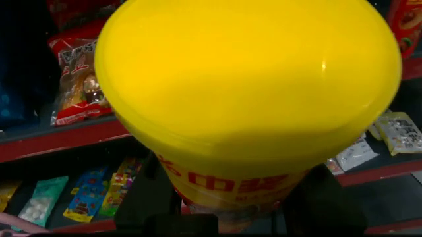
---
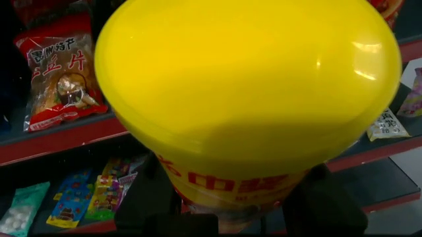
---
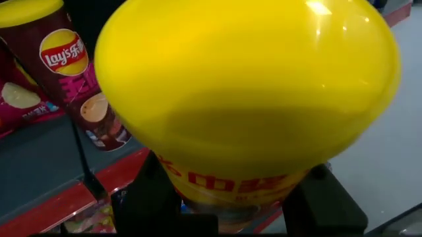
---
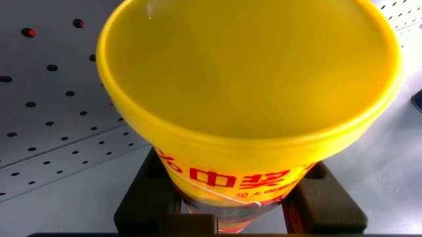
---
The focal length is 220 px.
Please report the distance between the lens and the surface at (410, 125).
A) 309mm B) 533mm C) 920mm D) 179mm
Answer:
A) 309mm
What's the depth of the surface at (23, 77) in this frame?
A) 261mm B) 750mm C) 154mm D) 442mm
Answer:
C) 154mm
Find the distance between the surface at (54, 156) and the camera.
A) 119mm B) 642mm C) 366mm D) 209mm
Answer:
D) 209mm
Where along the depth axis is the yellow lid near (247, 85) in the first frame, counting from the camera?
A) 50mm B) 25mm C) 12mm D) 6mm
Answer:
A) 50mm
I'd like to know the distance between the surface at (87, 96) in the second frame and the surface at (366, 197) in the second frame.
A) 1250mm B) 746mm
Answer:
A) 1250mm
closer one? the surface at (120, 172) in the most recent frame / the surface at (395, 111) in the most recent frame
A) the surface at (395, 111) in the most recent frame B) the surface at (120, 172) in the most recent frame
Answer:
B) the surface at (120, 172) in the most recent frame
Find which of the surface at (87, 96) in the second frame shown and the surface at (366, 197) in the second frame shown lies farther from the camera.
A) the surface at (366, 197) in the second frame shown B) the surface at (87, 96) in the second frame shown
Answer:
A) the surface at (366, 197) in the second frame shown
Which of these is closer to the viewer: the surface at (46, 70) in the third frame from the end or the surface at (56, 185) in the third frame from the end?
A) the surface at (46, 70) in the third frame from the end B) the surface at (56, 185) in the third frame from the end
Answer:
A) the surface at (46, 70) in the third frame from the end
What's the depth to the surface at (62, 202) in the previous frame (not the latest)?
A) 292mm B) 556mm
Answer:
A) 292mm
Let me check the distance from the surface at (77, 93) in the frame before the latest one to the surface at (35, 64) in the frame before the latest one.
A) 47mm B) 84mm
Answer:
A) 47mm
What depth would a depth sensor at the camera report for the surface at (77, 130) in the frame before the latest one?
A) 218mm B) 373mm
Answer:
B) 373mm
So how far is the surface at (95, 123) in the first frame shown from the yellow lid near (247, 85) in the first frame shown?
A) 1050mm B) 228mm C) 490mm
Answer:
C) 490mm
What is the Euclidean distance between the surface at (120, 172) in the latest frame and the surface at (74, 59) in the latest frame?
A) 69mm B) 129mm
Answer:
B) 129mm
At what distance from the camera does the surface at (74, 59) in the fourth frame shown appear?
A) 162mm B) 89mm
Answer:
A) 162mm
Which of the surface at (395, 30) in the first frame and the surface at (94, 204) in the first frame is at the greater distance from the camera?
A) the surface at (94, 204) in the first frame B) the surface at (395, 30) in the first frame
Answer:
A) the surface at (94, 204) in the first frame
